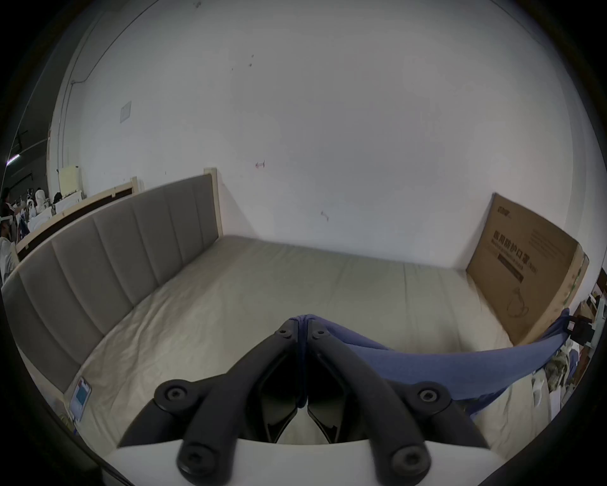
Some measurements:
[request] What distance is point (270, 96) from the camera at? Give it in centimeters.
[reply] About 63.5 centimeters from the camera.
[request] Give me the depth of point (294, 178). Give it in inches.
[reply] The depth is 31.6 inches.
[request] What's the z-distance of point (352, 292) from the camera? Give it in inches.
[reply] Roughly 24.6 inches from the viewpoint.
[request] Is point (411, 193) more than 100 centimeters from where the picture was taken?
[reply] Nope
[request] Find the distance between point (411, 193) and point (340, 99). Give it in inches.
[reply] Roughly 20.7 inches.
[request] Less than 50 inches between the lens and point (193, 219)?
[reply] Yep
